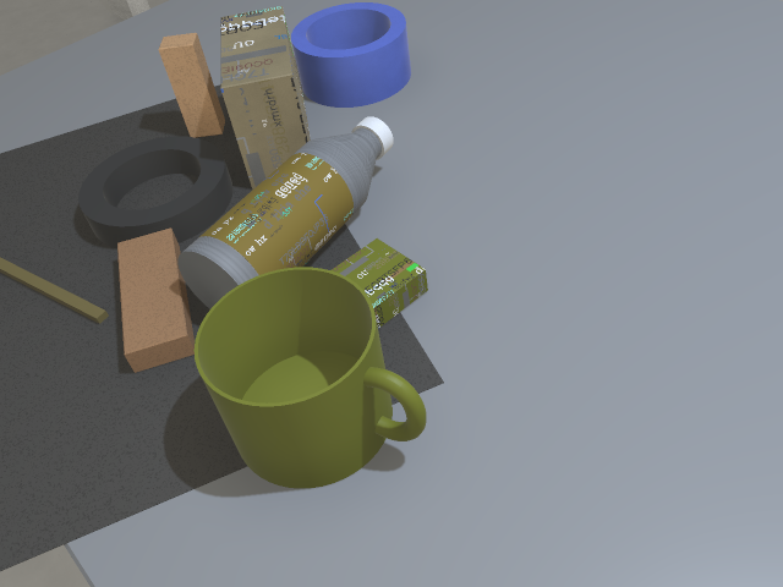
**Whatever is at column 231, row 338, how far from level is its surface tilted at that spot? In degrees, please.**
90°

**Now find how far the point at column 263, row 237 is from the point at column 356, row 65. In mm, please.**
234 millimeters

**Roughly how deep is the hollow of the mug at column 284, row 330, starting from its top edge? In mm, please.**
69 millimeters

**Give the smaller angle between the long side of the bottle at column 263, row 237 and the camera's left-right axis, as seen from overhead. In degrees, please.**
57°

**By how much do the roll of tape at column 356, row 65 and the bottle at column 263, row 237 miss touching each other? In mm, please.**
85 millimeters

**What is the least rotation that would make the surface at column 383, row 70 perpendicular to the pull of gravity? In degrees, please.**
90°

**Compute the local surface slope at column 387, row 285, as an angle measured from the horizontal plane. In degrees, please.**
0°

